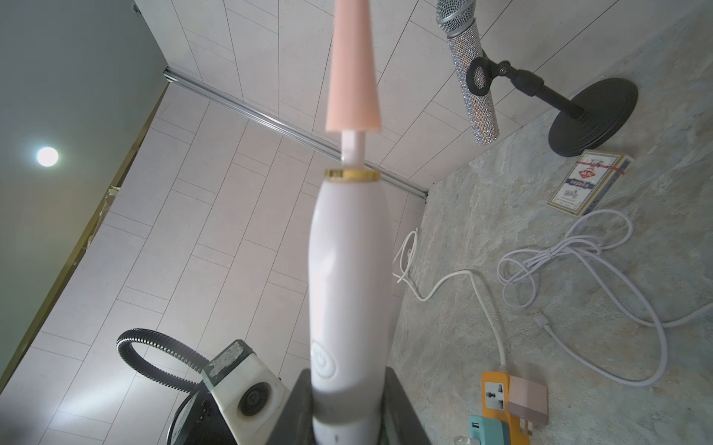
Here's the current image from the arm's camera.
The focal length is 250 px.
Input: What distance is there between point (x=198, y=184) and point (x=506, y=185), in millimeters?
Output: I get 867 millimeters.
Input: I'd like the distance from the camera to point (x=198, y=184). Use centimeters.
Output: Approximately 80.7 centimeters.
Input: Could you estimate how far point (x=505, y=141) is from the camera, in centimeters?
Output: That's 58.9 centimeters.
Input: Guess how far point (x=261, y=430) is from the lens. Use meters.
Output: About 0.162 meters from the camera.
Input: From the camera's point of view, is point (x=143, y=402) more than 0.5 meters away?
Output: Yes
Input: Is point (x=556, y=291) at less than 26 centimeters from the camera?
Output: No
